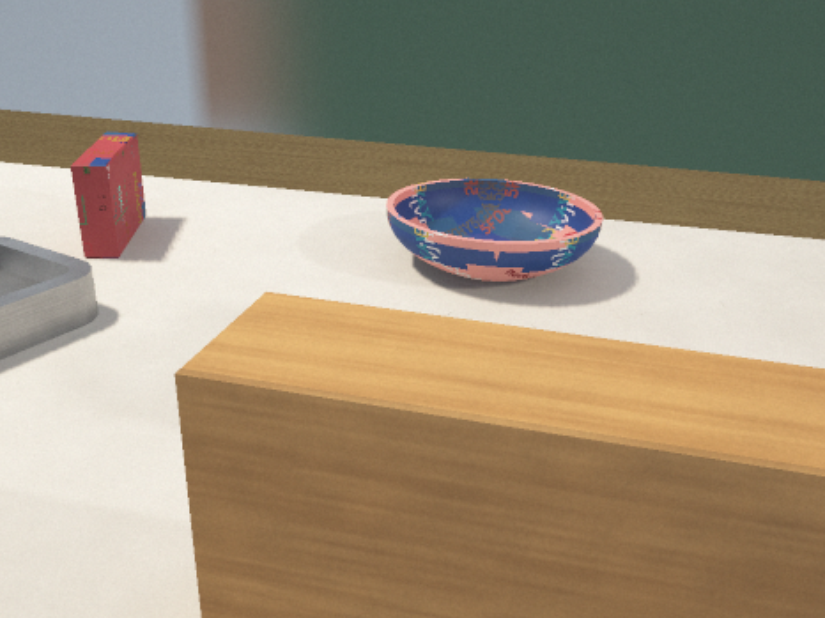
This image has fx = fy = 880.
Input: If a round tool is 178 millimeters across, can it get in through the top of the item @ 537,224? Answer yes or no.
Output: No.
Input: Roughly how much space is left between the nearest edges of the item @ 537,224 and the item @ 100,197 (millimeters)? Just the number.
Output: 115
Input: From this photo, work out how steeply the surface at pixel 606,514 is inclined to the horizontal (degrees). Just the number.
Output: 90
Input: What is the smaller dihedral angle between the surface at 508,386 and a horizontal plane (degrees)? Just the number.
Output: 0
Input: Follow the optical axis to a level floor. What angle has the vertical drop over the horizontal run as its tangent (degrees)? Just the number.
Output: 23
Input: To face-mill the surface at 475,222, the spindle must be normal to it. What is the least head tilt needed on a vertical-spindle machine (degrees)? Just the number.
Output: 36
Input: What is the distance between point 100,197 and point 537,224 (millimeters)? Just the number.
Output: 196
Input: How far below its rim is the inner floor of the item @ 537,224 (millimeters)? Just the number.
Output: 22
